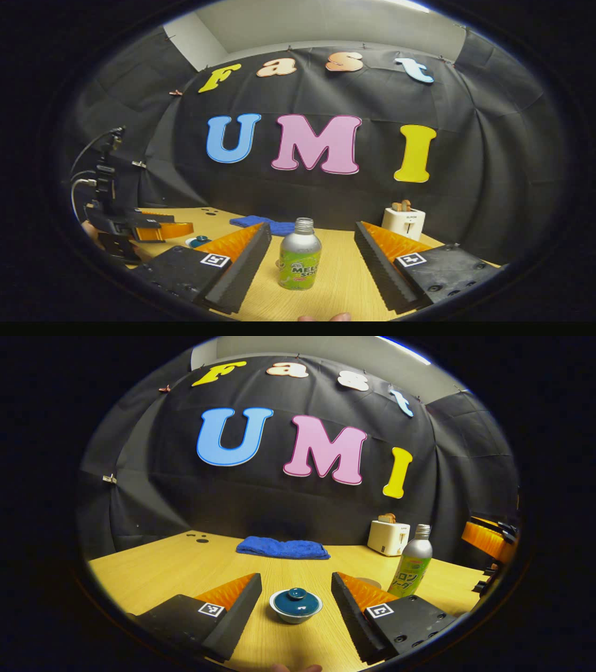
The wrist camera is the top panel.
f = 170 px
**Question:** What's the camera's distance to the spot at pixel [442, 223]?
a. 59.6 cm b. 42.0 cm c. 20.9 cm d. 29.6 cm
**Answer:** a

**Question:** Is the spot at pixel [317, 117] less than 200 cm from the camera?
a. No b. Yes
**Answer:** b

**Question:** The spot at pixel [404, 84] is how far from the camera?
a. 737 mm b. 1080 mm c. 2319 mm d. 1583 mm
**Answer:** a

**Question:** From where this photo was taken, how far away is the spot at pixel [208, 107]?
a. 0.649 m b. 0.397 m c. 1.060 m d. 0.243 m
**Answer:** c

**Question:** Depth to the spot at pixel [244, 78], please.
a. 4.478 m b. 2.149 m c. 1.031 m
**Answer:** c

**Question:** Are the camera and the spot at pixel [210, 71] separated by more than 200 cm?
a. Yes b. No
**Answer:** b

